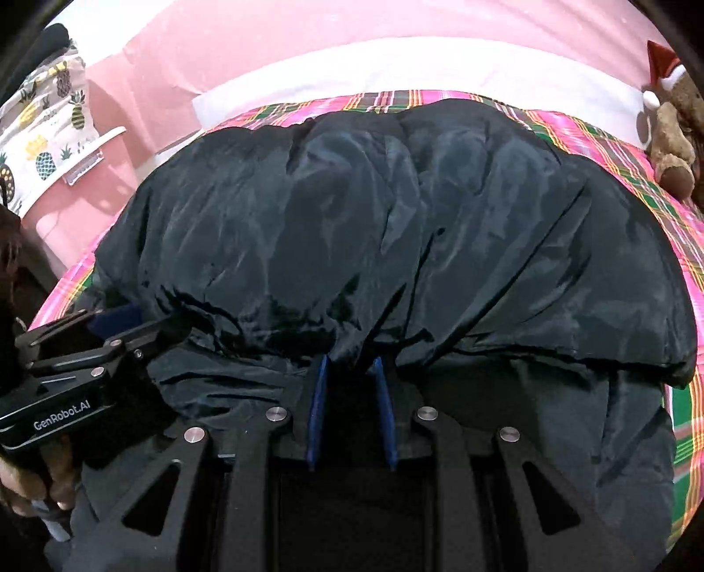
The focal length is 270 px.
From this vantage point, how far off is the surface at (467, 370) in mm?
114

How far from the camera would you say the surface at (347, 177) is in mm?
117

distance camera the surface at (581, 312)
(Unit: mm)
88

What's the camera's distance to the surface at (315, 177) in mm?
118

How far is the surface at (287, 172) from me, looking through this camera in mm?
125

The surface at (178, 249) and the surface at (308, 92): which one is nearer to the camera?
surface at (178, 249)

